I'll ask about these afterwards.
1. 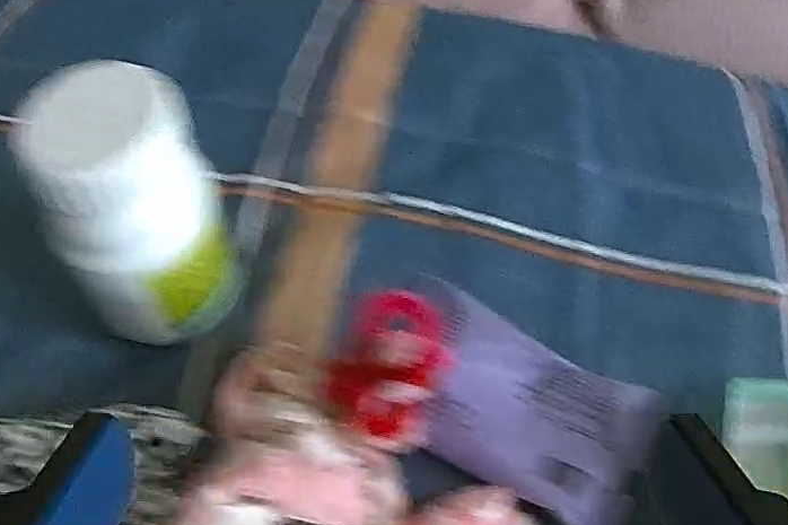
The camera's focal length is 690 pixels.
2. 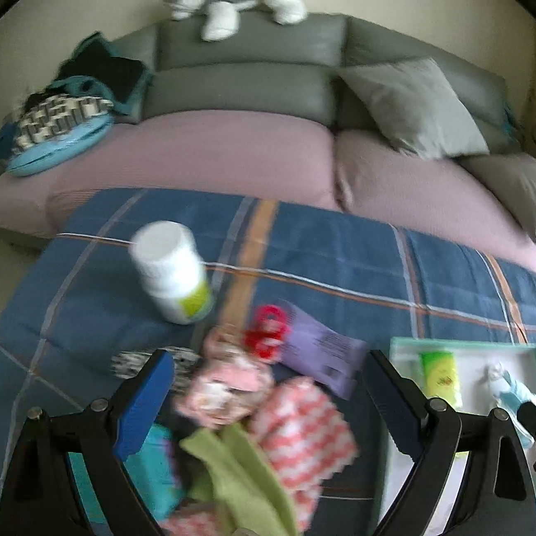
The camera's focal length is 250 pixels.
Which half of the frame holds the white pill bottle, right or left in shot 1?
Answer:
Left.
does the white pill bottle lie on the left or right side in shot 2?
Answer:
Left.
